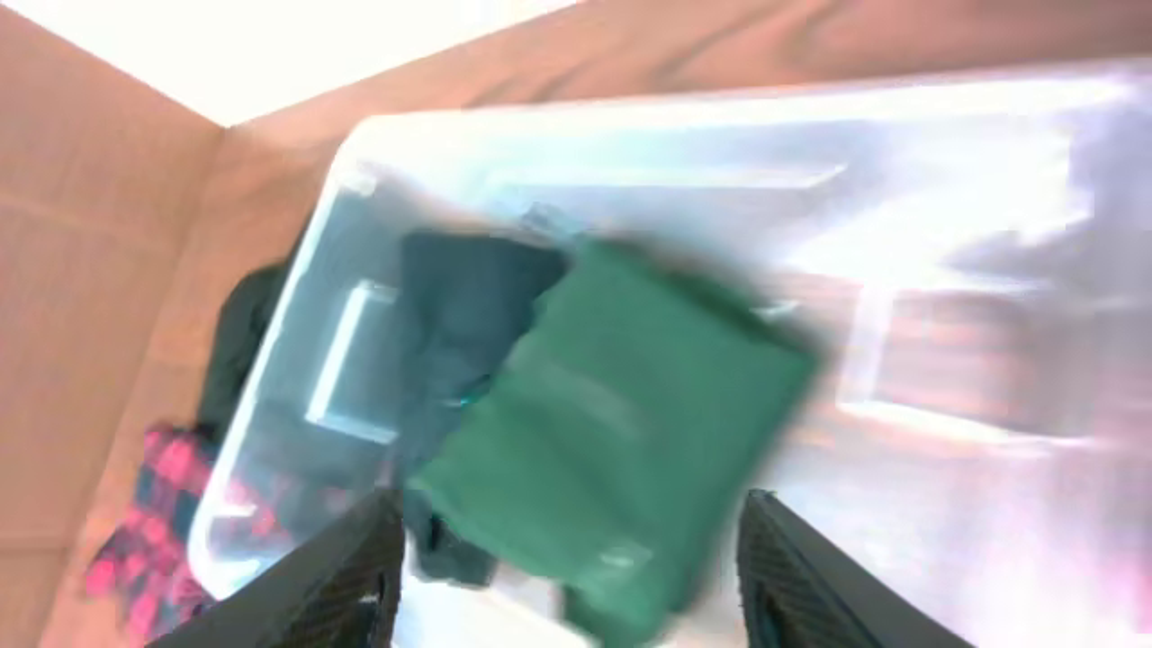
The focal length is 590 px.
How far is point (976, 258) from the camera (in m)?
0.25
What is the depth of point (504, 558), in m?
0.28
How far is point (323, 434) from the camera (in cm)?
36.3
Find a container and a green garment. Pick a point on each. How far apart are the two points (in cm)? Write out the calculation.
Container: pixel (539, 132), depth ≈ 28.7 cm
Green garment: pixel (620, 423), depth ≈ 28.7 cm
Gap across the image ≈ 14.9 cm
Depth gap = 28.7 - 28.7 = 0.0 cm
Straight-line distance = sqrt(gap across the image^2 + depth gap^2) = sqrt(14.9^2 + 0.0^2) = 14.9 cm
